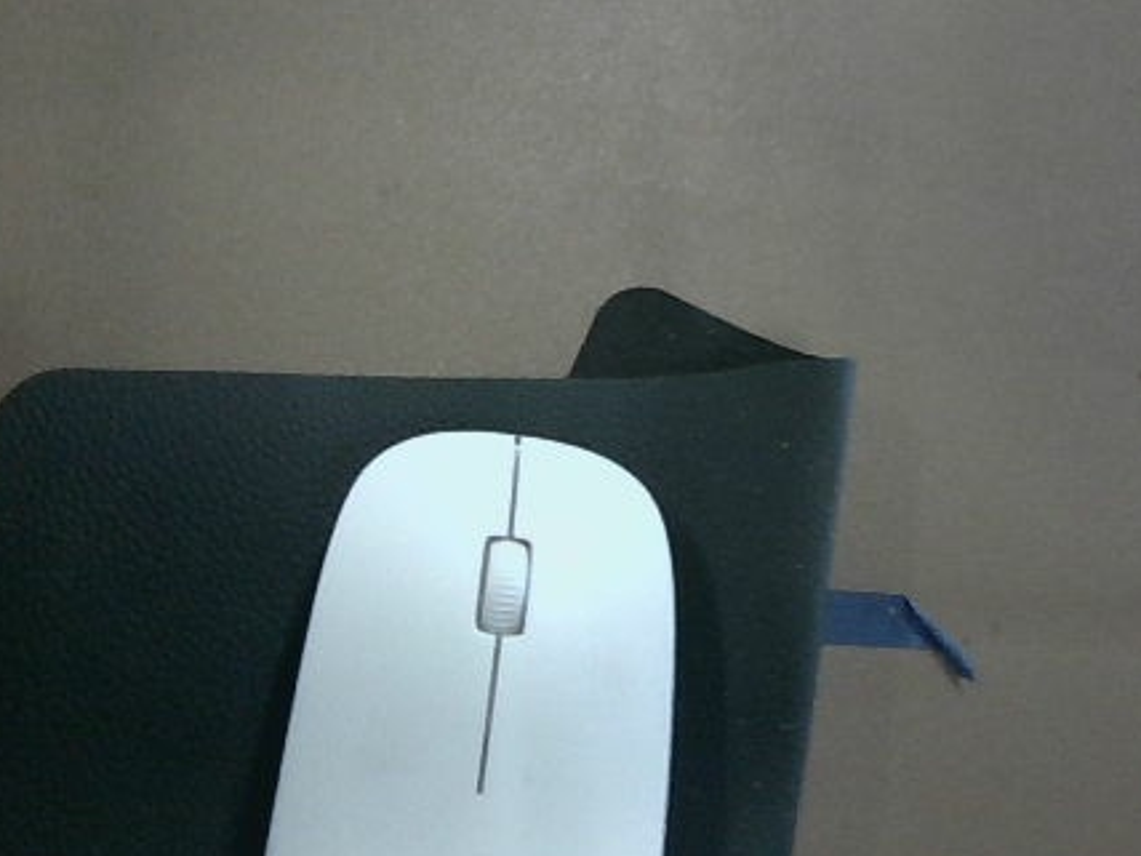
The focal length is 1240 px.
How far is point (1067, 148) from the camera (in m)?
0.277
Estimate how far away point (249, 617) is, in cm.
20.4
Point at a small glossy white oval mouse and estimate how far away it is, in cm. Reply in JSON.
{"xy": [481, 718], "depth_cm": 18.4}
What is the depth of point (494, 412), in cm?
22.3
